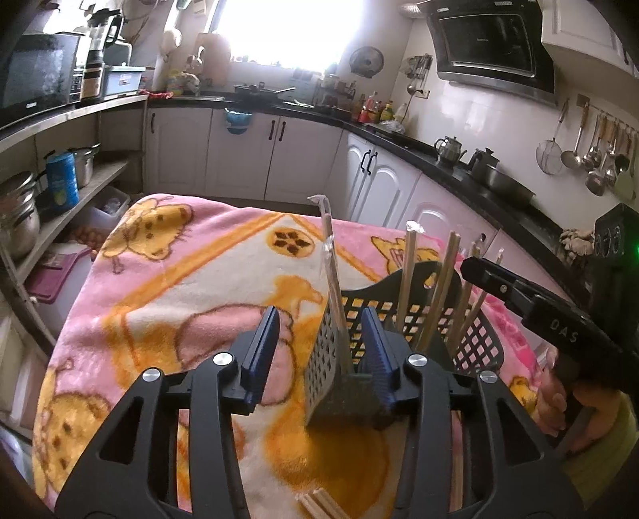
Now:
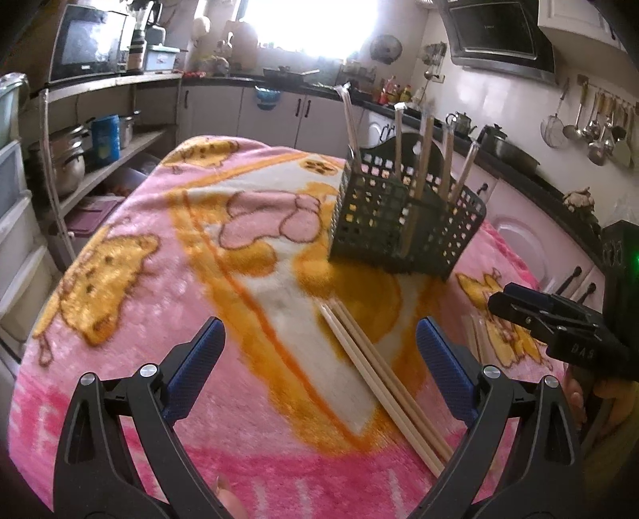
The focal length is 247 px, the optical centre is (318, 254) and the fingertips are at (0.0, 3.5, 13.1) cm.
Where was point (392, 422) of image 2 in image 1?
out of view
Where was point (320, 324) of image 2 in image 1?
[302, 514]
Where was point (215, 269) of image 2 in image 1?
[178, 460]
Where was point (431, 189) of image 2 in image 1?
[441, 334]
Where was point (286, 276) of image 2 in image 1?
[260, 463]
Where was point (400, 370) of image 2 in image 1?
out of view
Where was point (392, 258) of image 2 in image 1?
[382, 415]
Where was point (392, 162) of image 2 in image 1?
[393, 304]
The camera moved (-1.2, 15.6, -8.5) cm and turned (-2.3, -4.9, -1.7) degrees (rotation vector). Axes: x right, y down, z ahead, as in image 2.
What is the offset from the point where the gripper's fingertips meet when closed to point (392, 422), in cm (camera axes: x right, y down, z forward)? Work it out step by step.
Same point in image 1: out of view, so can't triangulate
Estimated depth: about 15.4 cm
Right of the camera: about 5.8 cm
Down from the camera: about 13.1 cm
From the fingertips = (right, down, depth) - fingertips = (5.8, 13.1, 15.4) - (0.0, 3.5, 13.1) = (5.8, 9.6, 2.3) cm
Would closing now pinch that exact spot? no
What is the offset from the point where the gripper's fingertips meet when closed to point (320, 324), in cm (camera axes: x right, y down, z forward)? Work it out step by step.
Same point in image 1: (302, 514)
Lens distortion: too large to triangulate
Estimated depth: about 21.7 cm
Right of the camera: about 0.1 cm
Down from the camera: about 6.3 cm
From the fingertips = (right, down, depth) - fingertips = (0.1, 6.3, 21.7) - (0.0, 3.5, 13.1) = (0.1, 2.8, 8.6) cm
Would closing now pinch that exact spot? no
